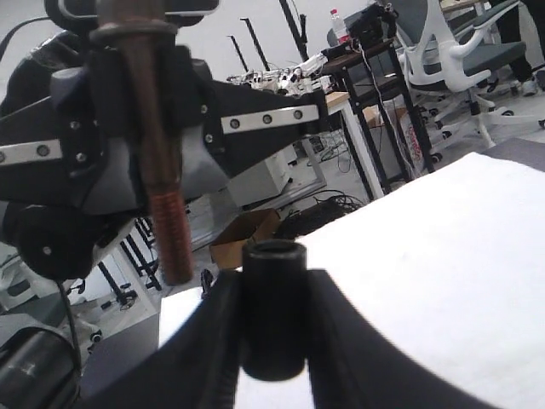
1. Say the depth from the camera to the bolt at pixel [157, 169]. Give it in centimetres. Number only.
10.4
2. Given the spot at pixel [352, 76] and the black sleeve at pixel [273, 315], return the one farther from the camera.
spot at pixel [352, 76]
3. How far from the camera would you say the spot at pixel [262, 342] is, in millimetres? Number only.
105
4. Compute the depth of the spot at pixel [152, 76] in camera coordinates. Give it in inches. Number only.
3.9
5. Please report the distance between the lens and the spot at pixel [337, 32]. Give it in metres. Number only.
2.095
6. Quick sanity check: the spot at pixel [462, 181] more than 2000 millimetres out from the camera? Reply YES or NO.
NO.
